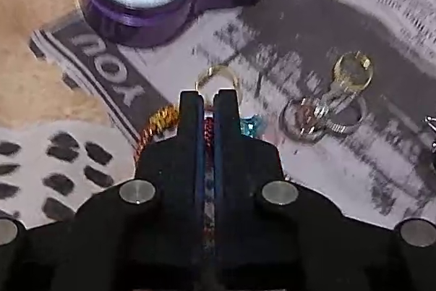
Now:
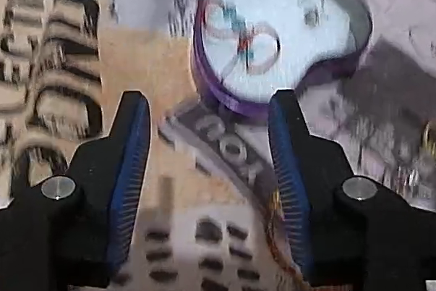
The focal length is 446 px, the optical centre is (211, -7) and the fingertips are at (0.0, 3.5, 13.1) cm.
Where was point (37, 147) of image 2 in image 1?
out of view
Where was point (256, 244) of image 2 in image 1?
[121, 170]
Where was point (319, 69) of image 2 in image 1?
out of view
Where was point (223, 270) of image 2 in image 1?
[72, 191]
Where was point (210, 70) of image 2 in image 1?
out of view
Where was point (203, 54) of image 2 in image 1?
out of view
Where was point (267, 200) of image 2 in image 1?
[142, 125]
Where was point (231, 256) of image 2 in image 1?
[86, 178]
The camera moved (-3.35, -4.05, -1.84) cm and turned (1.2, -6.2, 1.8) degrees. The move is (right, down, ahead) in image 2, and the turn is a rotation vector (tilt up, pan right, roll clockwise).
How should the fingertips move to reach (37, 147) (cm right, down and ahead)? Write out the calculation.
Same point in image 1: out of view, so can't triangulate
Depth by eye ≈ 16.6 cm
Right of the camera ≈ -7.2 cm
Down from the camera ≈ 6.3 cm
From the fingertips = (right, down, depth) - fingertips = (-7.2, 6.3, 16.6) - (0.0, 3.5, 13.1) = (-7.2, 2.8, 3.5) cm
Between the fingers? no
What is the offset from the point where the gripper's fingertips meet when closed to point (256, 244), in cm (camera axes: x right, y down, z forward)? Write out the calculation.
Same point in image 1: (121, 170)
Lens distortion: too large to triangulate
Depth by eye ≈ 16.8 cm
Right of the camera ≈ 1.9 cm
Down from the camera ≈ 10.7 cm
From the fingertips = (right, down, depth) - fingertips = (1.9, 10.7, 16.8) - (0.0, 3.5, 13.1) = (1.9, 7.2, 3.7) cm
Between the fingers? no
